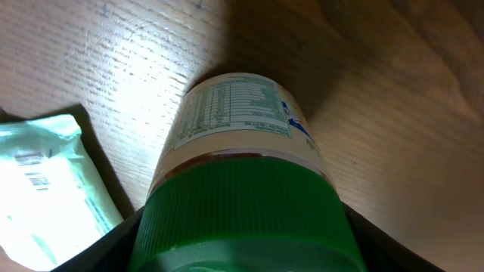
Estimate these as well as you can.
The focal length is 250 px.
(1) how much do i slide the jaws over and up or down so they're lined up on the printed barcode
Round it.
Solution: 11 centimetres left, then 1 centimetre up
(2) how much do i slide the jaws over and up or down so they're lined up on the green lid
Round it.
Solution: 0 centimetres right, then 3 centimetres up
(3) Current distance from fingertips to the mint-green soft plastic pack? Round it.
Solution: 12 centimetres
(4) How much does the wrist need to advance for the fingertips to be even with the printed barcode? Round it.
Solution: 3 centimetres
